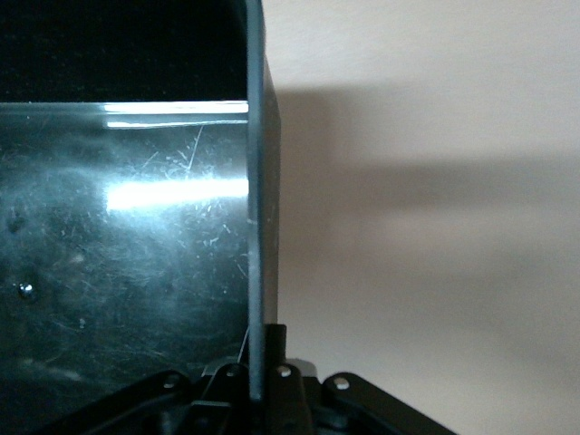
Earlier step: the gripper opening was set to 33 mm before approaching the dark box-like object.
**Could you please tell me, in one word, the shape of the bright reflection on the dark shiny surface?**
Rectangular

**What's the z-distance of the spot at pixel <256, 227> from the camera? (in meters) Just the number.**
0.092

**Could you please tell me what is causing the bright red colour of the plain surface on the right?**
The plain surface on the right is actually a pale beige or off-white, not bright red.

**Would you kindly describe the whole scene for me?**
A dark, glossy, box-like object with a scratched surface and bright reflections fills the left side of the view. To the right is a plain, pale surface with soft shadows across it. Black gripper parts with small metal screws are visible along the bottom edge.

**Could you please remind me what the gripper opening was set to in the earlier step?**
The gripper opening was set to 33 mm.

